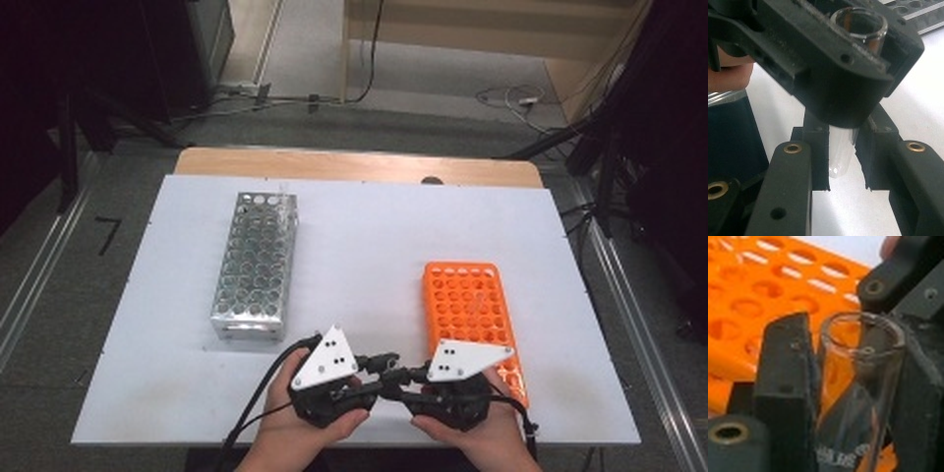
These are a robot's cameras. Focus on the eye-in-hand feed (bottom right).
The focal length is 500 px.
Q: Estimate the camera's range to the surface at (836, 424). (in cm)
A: approx. 9.0 cm
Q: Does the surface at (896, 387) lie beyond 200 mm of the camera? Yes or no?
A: no
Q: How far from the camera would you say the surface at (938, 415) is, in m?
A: approx. 0.079 m
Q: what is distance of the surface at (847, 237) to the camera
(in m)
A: approx. 0.428 m
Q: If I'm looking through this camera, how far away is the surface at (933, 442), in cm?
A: approx. 8.0 cm
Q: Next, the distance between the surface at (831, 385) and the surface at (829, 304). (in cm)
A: approx. 19.0 cm
